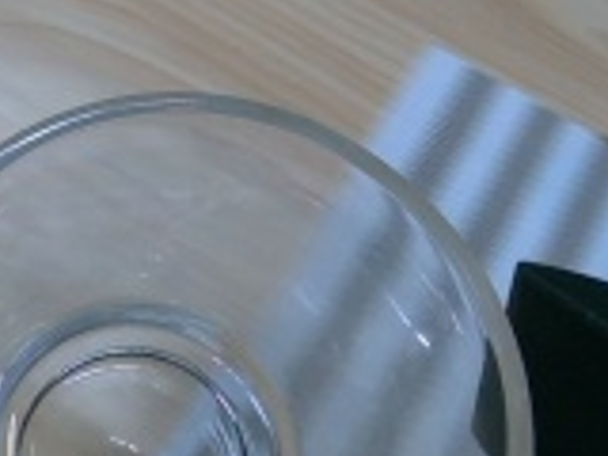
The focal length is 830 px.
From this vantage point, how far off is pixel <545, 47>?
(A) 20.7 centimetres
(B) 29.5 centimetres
(B)
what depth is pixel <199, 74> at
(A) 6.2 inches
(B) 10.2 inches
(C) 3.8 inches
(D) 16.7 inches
(B)
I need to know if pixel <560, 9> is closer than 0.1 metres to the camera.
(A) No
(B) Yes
(A)
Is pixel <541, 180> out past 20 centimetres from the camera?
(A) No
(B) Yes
(B)
